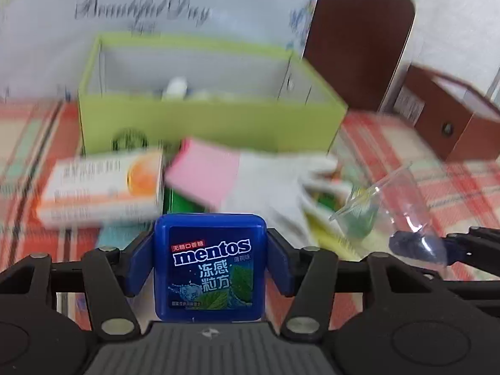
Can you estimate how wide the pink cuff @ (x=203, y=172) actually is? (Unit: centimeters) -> 5.5
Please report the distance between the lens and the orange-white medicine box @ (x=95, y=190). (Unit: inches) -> 9.7
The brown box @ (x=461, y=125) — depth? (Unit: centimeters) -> 40.5
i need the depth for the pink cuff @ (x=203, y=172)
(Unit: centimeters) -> 26.3
